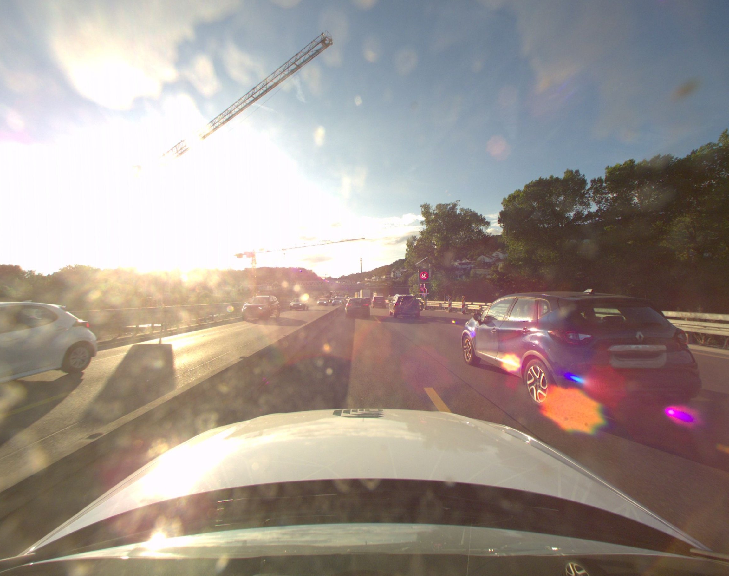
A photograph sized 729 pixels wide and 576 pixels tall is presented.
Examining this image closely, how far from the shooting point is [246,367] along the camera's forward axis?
4650mm

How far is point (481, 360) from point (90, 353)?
321 inches

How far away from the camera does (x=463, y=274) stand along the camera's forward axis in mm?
69096

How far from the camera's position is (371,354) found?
26.3 feet

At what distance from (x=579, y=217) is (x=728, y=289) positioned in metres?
22.3

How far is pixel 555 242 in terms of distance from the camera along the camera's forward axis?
58.5 metres

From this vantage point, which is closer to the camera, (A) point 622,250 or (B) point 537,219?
(A) point 622,250

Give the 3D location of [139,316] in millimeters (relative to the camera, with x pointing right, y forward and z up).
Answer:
(-10208, 13549, -1260)

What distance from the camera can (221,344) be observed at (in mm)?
9733

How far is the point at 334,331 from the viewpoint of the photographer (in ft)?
43.1

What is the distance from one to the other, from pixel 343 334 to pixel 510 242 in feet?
220

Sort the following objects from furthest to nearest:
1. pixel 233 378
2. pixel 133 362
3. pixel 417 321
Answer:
1. pixel 417 321
2. pixel 133 362
3. pixel 233 378

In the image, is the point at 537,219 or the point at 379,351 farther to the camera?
the point at 537,219

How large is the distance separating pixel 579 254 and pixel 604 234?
11.5 m

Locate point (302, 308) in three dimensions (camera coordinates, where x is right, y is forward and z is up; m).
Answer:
(-7.22, 35.56, -2.32)

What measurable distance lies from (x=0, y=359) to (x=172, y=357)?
10.2ft

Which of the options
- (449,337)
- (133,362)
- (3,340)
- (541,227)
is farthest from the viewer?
(541,227)

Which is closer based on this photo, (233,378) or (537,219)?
(233,378)

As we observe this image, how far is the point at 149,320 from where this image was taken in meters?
14.2

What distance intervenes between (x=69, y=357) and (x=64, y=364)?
0.18m

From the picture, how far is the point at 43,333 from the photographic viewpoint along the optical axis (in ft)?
17.9

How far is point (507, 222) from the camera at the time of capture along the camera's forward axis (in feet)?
209

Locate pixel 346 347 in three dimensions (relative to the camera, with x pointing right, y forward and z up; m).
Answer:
(-0.54, 9.03, -1.73)
